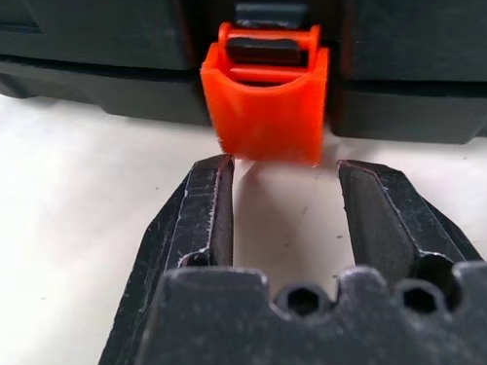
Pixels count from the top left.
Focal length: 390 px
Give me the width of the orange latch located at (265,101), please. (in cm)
2.7

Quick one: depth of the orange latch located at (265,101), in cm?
8.3

